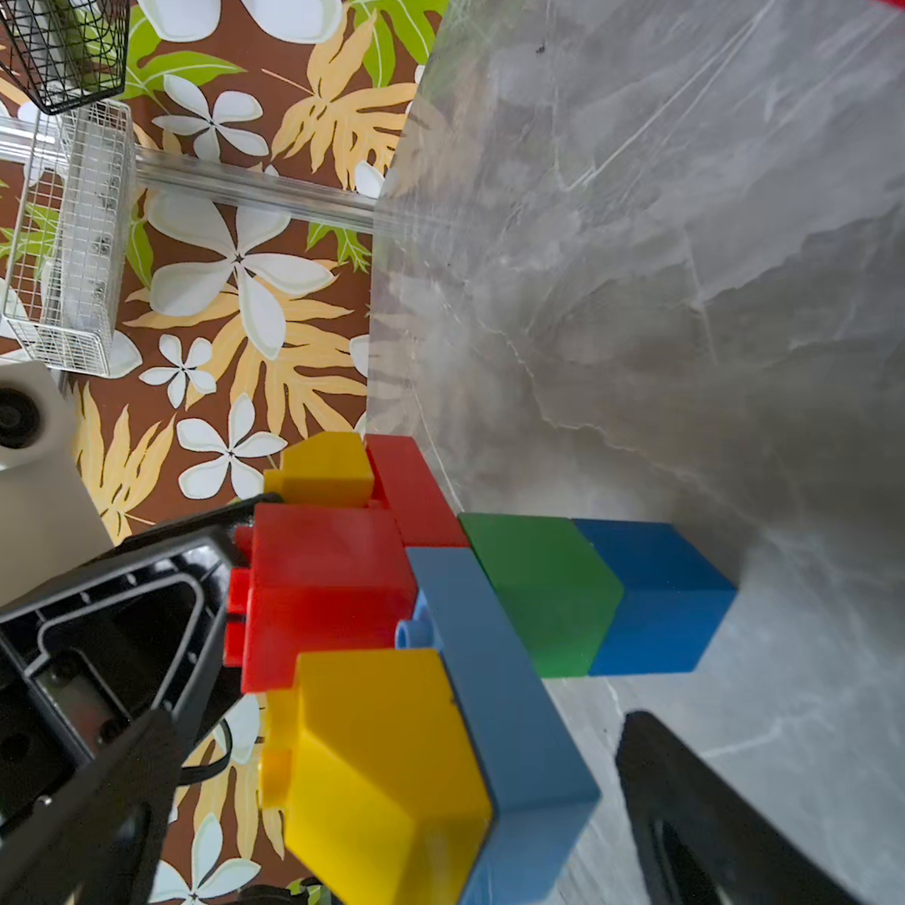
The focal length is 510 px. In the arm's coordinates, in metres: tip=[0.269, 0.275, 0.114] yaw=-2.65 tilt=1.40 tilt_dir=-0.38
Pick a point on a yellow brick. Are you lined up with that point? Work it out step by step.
Yellow brick: pixel (371, 770)
Going straight down, the gripper lands at: (399, 740)
Gap right in the picture ≈ 0.012 m (measured in the arm's xy plane; from this camera angle, the point appears left of the landing spot)
Gap up in the picture ≈ -0.002 m
Picture right, in the arm's axes = (cos(yaw), sin(yaw)) = (cos(-2.65), sin(-2.65)) = (-0.882, -0.472)
Picture up, in the arm's axes = (-sin(yaw), cos(yaw)) = (0.472, -0.882)
Move = gap right × picture right + gap up × picture up = 0.012 × (-0.882, -0.472) + (-0.002) × (0.472, -0.882) = (-0.012, -0.004) m
Target = tip + move = (0.269, 0.275) + (-0.012, -0.004) = (0.257, 0.271) m
Length of the move = √((-0.012)² + (-0.004)²) = 0.013 m
Lined up (within 0.02 m)? 0.013 < 0.02, so yes
